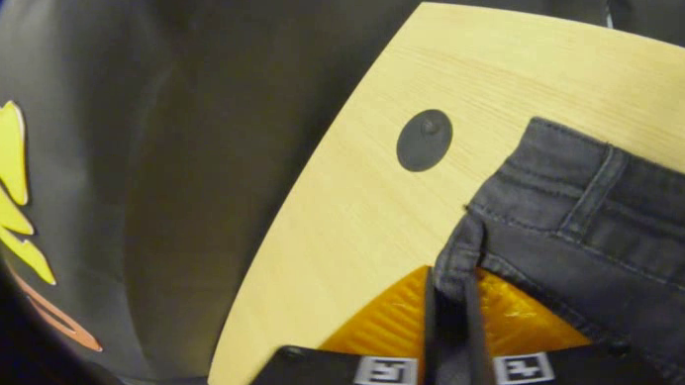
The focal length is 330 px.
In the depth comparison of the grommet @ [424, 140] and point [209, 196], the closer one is the grommet @ [424, 140].
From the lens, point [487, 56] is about 20.6 cm away.
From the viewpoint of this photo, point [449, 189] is 20.3 cm away.
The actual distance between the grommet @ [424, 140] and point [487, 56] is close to 9.1 cm.
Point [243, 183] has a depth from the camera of 38.1 cm.
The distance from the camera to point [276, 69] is 31.8 cm.
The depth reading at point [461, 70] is 22.5 cm.
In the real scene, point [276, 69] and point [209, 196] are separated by 18.3 cm, point to point.
